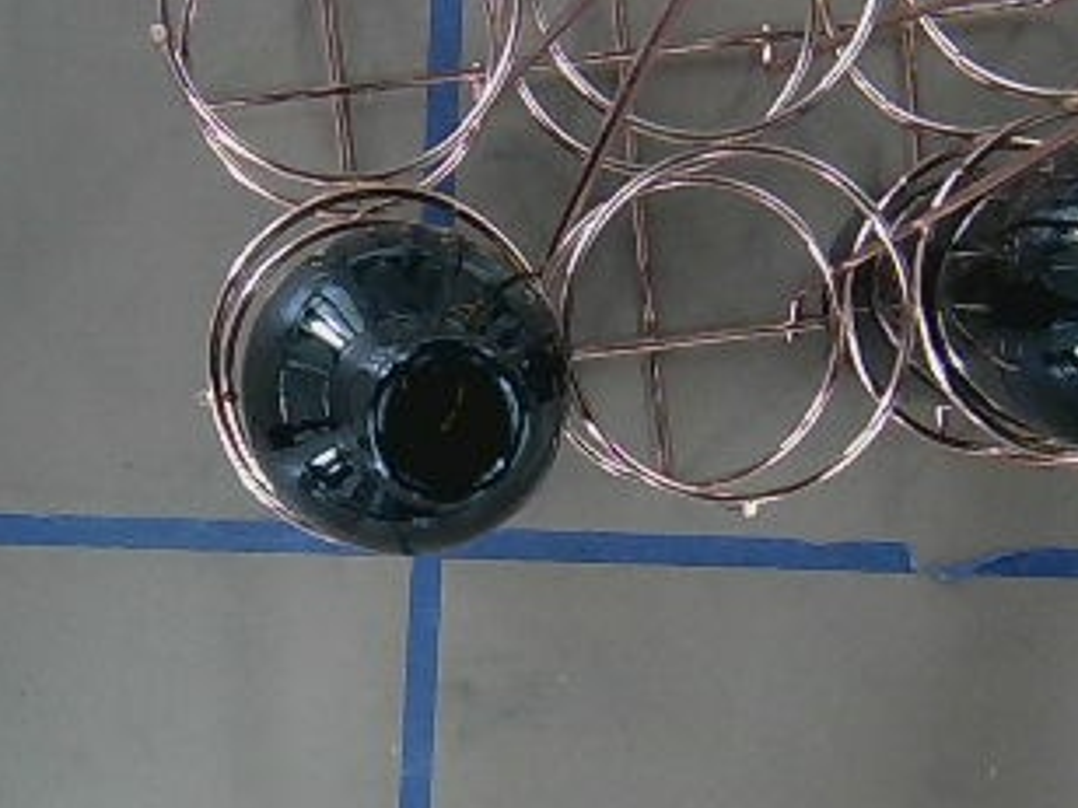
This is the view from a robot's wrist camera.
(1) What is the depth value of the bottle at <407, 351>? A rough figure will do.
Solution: 25 cm
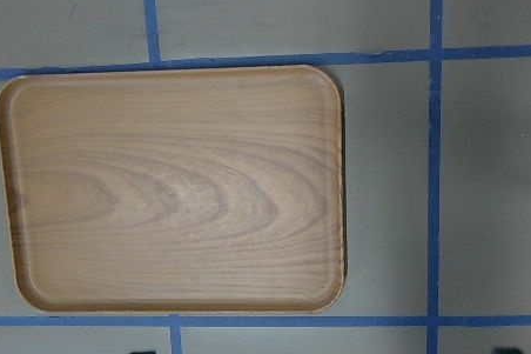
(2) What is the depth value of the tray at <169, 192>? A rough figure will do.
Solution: 50 cm
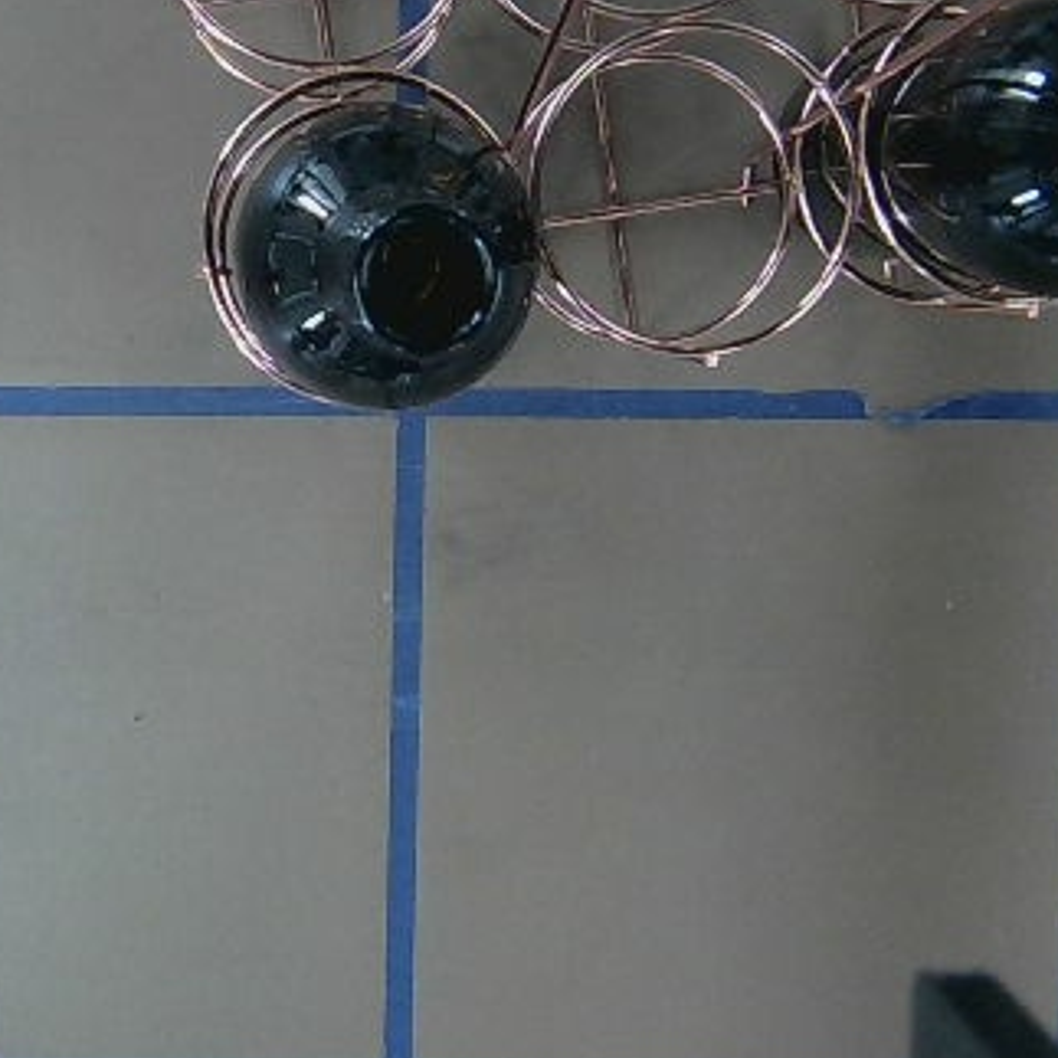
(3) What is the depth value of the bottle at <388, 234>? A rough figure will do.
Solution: 25 cm
